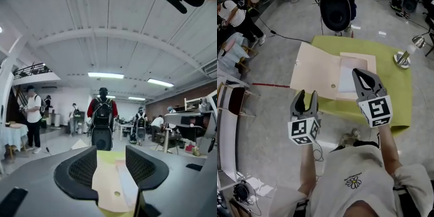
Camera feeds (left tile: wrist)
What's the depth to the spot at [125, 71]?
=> ~105.8 in.
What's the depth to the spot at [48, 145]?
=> ~74.4 in.
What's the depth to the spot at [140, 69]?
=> ~96.2 in.
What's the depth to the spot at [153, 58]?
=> ~70.5 in.
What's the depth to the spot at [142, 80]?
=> ~126.2 in.
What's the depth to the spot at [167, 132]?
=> ~21.1 in.
